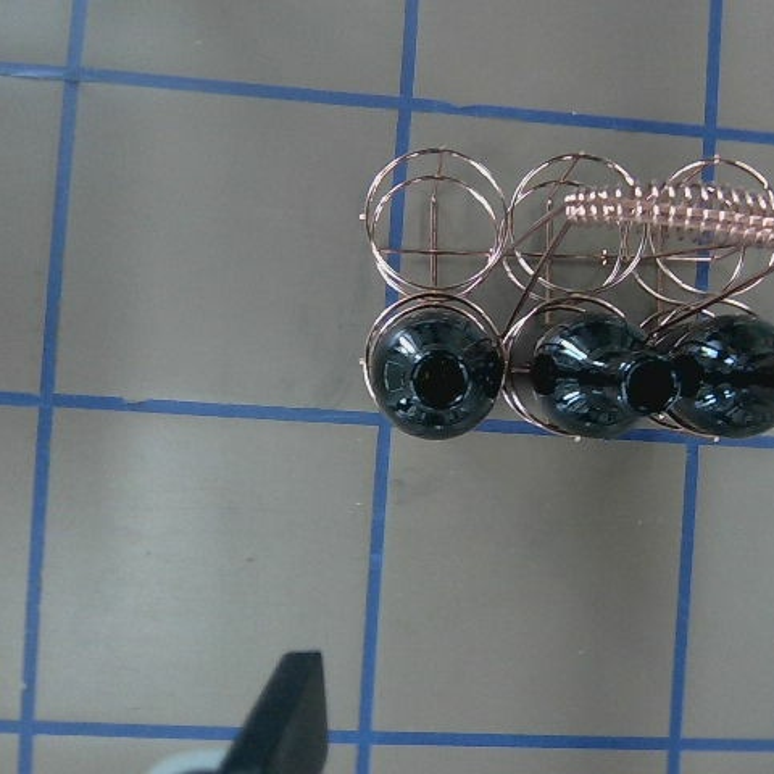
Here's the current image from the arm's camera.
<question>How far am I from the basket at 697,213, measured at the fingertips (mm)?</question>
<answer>Approximately 157 millimetres.</answer>
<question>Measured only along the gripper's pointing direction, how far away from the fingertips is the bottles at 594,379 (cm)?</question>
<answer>About 22.2 centimetres, forward only.</answer>
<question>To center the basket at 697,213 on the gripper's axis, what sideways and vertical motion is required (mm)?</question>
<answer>To line the gripper up with the basket at 697,213 in its own frame, it should move 56 millimetres to the right and 108 millimetres up.</answer>
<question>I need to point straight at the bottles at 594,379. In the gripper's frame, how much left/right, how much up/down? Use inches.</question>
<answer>Move the gripper 1.5 inches to the right and 1.6 inches up.</answer>
